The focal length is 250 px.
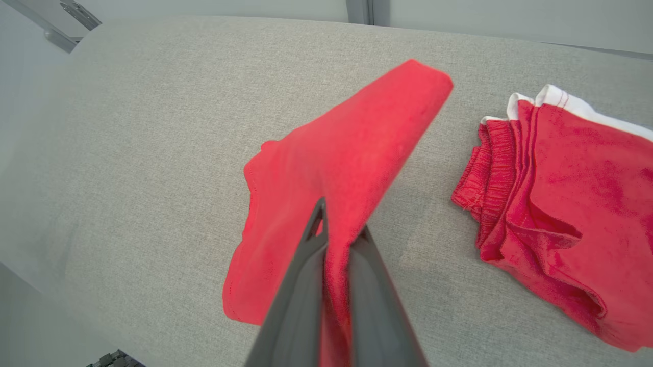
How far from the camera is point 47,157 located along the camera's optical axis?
0.384m

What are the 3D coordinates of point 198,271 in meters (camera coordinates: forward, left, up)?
(0.269, 0.140, -0.099)

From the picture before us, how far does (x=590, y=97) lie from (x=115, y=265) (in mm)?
564

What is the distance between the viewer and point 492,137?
213 mm

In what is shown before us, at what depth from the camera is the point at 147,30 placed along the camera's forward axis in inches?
16.50

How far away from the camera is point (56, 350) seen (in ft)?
2.593

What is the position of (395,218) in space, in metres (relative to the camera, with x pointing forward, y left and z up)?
(0.239, -0.065, -0.036)

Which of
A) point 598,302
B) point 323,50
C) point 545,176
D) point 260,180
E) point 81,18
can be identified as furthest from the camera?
point 81,18

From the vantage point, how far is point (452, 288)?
0.214 meters

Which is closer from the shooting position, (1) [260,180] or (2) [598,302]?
(2) [598,302]

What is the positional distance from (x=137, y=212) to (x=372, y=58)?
0.349 m

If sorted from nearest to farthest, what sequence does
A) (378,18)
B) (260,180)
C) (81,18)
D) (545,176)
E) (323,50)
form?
(545,176) → (260,180) → (323,50) → (378,18) → (81,18)

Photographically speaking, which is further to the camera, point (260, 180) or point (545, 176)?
point (260, 180)

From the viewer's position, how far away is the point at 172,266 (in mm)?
279

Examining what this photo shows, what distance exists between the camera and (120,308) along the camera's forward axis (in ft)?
0.962

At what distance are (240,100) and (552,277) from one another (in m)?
0.354

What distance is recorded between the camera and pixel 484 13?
0.524 meters

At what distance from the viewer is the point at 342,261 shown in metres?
0.074

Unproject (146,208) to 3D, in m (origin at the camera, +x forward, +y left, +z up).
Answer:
(0.305, 0.224, -0.035)

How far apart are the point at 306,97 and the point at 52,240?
0.422 meters

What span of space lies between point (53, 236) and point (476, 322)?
542 millimetres

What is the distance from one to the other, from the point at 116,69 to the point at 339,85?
0.385 metres

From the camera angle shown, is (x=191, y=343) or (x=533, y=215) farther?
(x=191, y=343)
